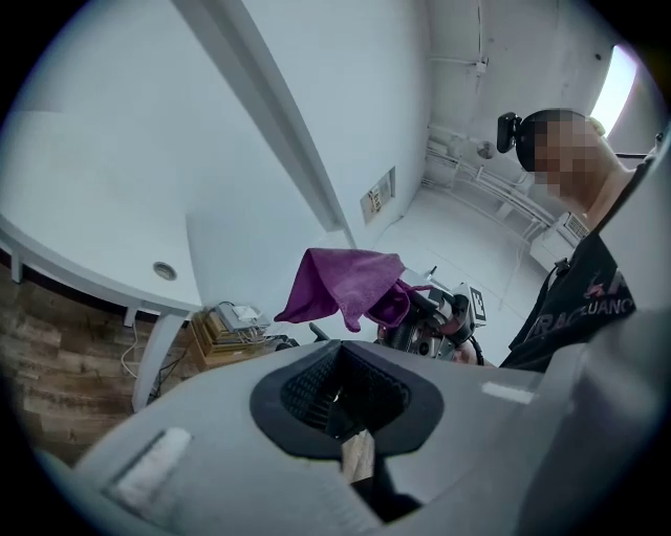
Is pixel 468,209 further back in the scene than the cloth near 346,282?
Answer: Yes.
Is pixel 212,184 further back in the scene than pixel 308,216?
Answer: No.
Is pixel 412,159 further back in the scene than pixel 329,178?
Answer: Yes.
Is pixel 268,194 further back in the scene than pixel 412,240?
Answer: No.
